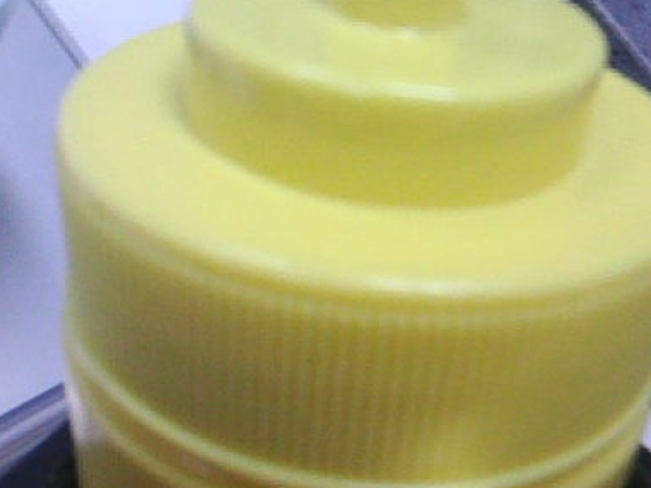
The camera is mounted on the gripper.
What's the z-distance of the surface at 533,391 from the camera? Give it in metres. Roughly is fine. approx. 0.07 m
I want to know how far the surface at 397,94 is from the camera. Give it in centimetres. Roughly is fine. approx. 6 cm
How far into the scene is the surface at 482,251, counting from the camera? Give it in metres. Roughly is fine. approx. 0.06 m
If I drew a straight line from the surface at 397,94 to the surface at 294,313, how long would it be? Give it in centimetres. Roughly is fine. approx. 2 cm
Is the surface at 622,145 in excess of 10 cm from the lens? no
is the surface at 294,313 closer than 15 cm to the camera yes
